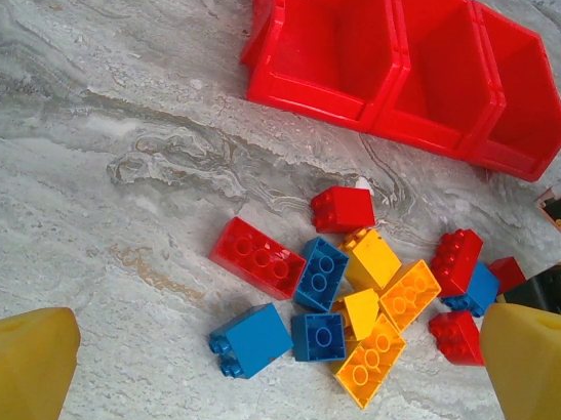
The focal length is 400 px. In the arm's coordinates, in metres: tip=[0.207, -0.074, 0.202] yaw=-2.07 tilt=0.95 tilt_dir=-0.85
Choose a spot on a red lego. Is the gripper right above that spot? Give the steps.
Red lego: pixel (244, 251)
Where the gripper would land: (143, 346)
Offset right in the picture ≈ 0.059 m
Offset up in the picture ≈ 0.064 m
Picture right, in the arm's axes = (cos(yaw), sin(yaw)) = (cos(-2.07), sin(-2.07)) = (-0.479, -0.878)
Picture up, in the arm's axes = (-sin(yaw), cos(yaw)) = (0.878, -0.479)
Move = offset right * picture right + offset up * picture up = 0.059 * (-0.479, -0.878) + 0.064 * (0.878, -0.479) = (0.028, -0.082) m
Goal = tip + move = (0.207, -0.074) + (0.028, -0.082) = (0.235, -0.156) m
Length of the move = sqrt(0.028^2 + (-0.082)^2) = 0.087 m
Lined up (within 0.02 m)? 0.087 >= 0.02, so no
